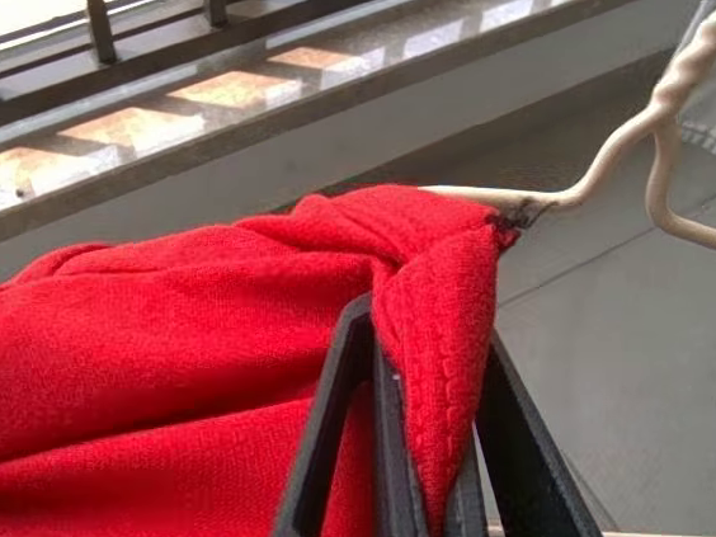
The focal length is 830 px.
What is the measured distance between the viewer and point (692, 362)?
1.168m

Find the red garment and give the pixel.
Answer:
(32, 389)

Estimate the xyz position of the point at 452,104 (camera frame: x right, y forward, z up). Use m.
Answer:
(0.131, 1.177, 0.223)

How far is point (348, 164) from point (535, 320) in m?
0.342

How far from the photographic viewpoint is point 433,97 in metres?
1.131

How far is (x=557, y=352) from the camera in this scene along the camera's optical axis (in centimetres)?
115.3

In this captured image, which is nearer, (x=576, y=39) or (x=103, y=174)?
(x=103, y=174)

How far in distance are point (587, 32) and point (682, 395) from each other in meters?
0.530

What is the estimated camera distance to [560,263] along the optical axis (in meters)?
1.236

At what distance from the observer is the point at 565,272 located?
122.9 cm

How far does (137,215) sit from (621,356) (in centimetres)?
68.1

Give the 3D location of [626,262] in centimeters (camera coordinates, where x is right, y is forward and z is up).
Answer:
(40.2, 125.0, 0.6)

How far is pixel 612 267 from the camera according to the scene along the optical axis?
124.4cm

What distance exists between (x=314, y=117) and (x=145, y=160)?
214 millimetres

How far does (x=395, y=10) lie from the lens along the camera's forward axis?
106.1cm

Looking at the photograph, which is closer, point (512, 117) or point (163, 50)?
point (163, 50)

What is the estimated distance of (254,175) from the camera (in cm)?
105.6
